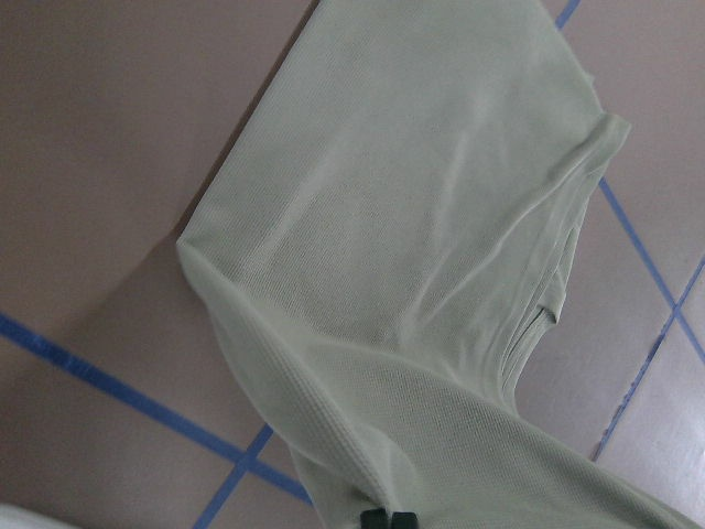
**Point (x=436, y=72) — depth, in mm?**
390 mm.

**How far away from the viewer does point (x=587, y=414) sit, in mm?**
570 mm.

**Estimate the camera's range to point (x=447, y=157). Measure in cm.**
40.4 cm.

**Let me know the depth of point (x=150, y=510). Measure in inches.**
12.9 in.

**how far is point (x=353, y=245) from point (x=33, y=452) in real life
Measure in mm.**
232 mm.

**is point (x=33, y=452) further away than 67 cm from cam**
No.

